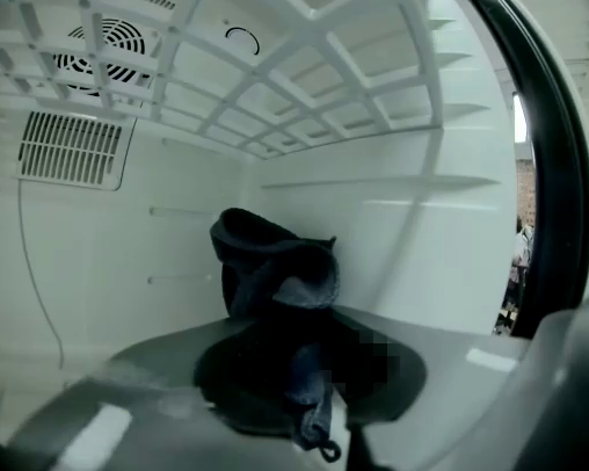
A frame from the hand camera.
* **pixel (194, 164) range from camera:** 14.0 cm
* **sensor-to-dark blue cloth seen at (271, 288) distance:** 9.9 cm
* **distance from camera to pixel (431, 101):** 4.9 cm
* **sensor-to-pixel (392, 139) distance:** 7.9 cm
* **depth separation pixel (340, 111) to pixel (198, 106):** 2.2 cm
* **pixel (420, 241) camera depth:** 7.3 cm
